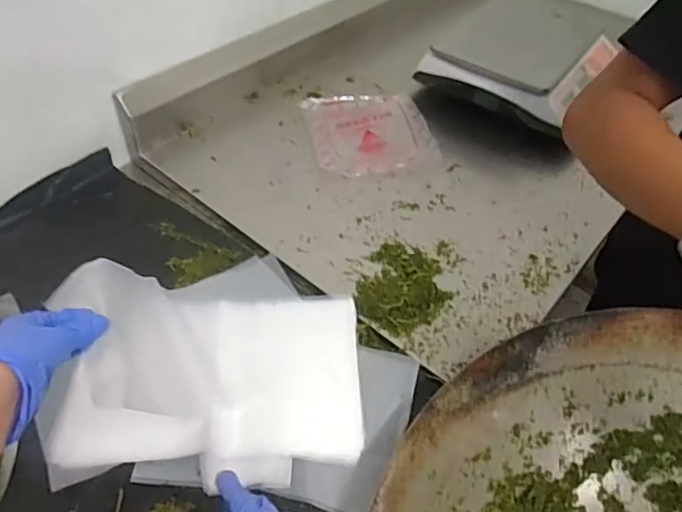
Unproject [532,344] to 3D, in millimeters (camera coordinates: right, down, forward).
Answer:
(238, 110, 688)

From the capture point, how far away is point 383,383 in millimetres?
677

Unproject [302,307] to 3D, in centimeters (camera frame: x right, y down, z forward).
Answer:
(-5.2, 6.9, 74.2)

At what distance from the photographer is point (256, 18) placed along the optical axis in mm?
996

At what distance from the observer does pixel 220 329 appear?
692mm

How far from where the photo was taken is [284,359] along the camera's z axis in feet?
2.25

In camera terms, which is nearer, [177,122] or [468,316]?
[468,316]

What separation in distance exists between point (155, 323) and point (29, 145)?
0.42 meters

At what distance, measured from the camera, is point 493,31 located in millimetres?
1104

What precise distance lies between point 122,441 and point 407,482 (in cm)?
31.3

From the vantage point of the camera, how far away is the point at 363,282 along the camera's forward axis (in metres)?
0.77

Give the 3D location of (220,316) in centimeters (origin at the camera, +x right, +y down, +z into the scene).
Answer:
(-15.6, 7.8, 70.8)

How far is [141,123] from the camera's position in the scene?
0.96 m

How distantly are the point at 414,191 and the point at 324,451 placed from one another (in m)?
0.46

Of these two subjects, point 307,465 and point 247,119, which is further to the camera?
point 247,119

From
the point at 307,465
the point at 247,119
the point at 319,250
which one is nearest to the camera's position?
the point at 307,465

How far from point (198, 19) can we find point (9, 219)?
0.44 metres

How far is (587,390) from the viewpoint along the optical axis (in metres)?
0.72

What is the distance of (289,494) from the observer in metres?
0.58

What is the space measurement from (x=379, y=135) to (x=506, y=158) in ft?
0.78

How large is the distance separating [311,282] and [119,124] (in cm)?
42.3

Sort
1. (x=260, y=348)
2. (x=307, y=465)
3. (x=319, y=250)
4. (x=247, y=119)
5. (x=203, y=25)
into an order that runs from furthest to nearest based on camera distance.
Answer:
(x=247, y=119) > (x=203, y=25) > (x=319, y=250) > (x=260, y=348) > (x=307, y=465)

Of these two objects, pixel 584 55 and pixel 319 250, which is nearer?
pixel 319 250
